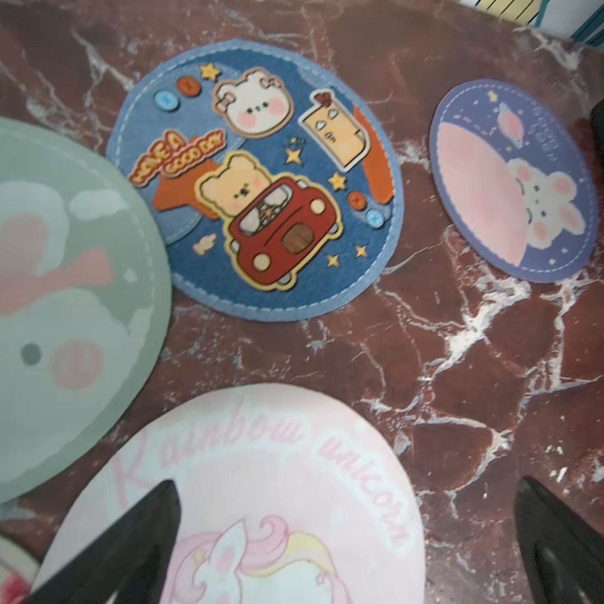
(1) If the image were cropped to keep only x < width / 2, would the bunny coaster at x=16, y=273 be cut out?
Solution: No.
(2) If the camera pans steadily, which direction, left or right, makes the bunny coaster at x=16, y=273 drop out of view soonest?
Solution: Right.
